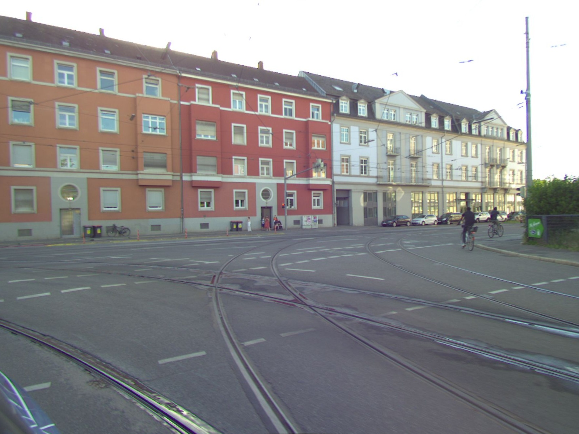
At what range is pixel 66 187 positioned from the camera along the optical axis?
30799mm

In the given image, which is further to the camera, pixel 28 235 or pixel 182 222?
pixel 182 222

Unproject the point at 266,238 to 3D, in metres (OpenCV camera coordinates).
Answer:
(-1.38, 1.32, 22.48)

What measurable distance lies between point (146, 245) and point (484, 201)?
183 feet

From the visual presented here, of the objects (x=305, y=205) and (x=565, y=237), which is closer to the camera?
(x=565, y=237)

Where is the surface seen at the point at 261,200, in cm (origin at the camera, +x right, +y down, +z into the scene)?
(-303, -176, 3909)

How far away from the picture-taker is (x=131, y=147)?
32983 mm

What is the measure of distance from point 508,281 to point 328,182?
36.1 meters

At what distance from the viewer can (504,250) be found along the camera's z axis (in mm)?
12822

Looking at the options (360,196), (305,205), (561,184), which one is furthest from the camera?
(360,196)

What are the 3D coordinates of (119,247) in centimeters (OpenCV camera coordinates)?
(-888, 156, 1935)

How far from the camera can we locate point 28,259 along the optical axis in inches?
579

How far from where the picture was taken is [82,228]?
1226 inches

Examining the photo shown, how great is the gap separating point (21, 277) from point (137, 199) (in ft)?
81.5

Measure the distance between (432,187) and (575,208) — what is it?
40.6 metres

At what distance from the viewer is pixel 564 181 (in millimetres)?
13976

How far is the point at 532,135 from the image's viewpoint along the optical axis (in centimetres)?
1811

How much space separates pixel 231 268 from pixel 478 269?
629 centimetres

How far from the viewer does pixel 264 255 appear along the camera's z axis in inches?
514

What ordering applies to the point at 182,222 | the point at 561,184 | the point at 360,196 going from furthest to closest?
the point at 360,196 > the point at 182,222 > the point at 561,184

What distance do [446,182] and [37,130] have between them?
5036 cm

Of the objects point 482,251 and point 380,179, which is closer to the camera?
point 482,251

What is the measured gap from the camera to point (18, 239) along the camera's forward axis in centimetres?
2906
